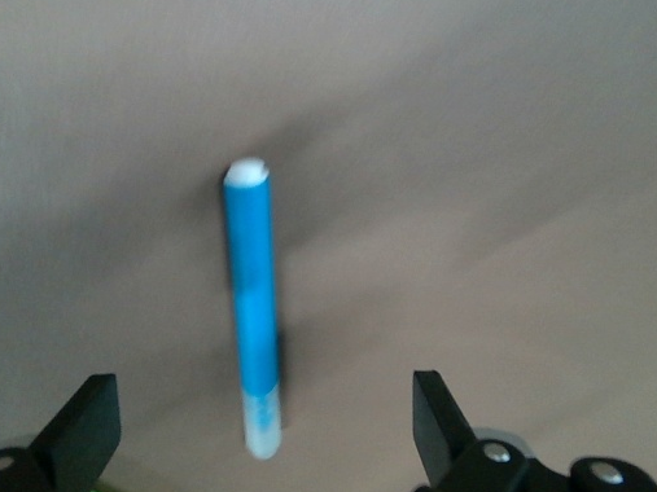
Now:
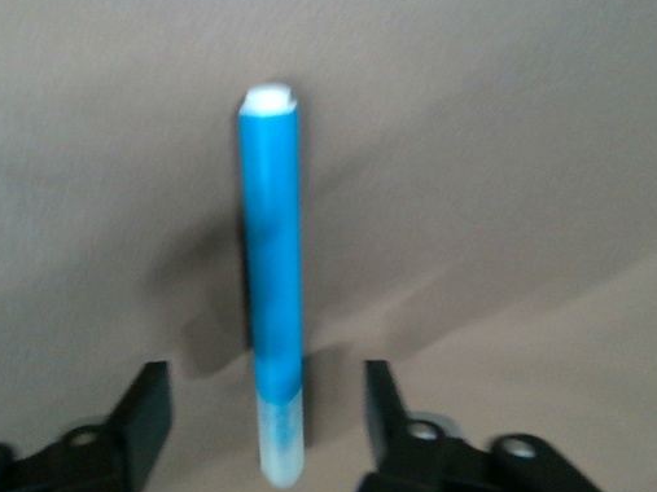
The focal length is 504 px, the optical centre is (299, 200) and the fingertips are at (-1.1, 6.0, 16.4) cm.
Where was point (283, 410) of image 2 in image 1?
[263, 401]
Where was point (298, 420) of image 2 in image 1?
[275, 404]
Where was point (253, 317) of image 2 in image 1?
[237, 332]
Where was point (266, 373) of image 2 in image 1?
[248, 373]
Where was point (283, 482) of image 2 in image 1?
[265, 455]
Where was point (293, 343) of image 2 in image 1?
[270, 352]
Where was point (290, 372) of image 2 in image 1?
[268, 373]
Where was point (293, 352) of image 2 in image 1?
[270, 358]
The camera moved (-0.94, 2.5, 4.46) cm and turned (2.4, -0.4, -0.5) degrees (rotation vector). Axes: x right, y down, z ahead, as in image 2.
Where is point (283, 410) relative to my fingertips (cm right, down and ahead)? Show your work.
Match in image 1: (263, 401)
Lens distortion: small
Corrected for the turn = (263, 401) rotated by (-2.4, 0.4, 0.5) degrees = (264, 425)
Shift in x = 264 - 283 = -19 px
Pixels from centre = 264 - 299 = -35 px
Depth = (focal length * move right - pixels from centre * move ahead) / shift = (504 * (-0.94) - (-35) * 4.46) / (-19) = (-473.76 - (-156.1)) / (-19) = -317.66 / (-19) = 16.7 cm
Right of the camera = (x - centre x) * depth / focal length = (283 - 299) * 16.7 / 504 = -0.5 cm
Down from the camera = (y - centre y) * depth / focal length = (410 - 200) * 16.7 / 504 = 7.0 cm
Offset = (right, down, depth) - fingertips = (-0.5, 7.0, 16.7) - (-1.1, 6.0, 16.4) = (0.6, 1.0, 0.3) cm
Between the fingers? maybe
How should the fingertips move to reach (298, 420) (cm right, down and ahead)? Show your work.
Match in image 1: (275, 404)
Lens distortion: small
Corrected for the turn = (275, 404) rotated by (-2.4, 0.4, 0.5) degrees = (276, 429)
Shift in x = 276 - 298 = -22 px
Pixels from centre = 276 - 299 = -23 px
Depth = (focal length * move right - pixels from centre * move ahead) / shift = (504 * (-0.94) - (-23) * 4.46) / (-22) = (-473.76 - (-102.58)) / (-22) = -371.18 / (-22) = 16.9 cm
Right of the camera = (x - centre x) * depth / focal length = (298 - 299) * 16.9 / 504 = 0.0 cm
Down from the camera = (y - centre y) * depth / focal length = (420 - 200) * 16.9 / 504 = 7.4 cm
Offset = (right, down, depth) - fingertips = (0.0, 7.4, 16.9) - (-1.1, 6.0, 16.4) = (1.1, 1.4, 0.5) cm
Between the fingers? maybe
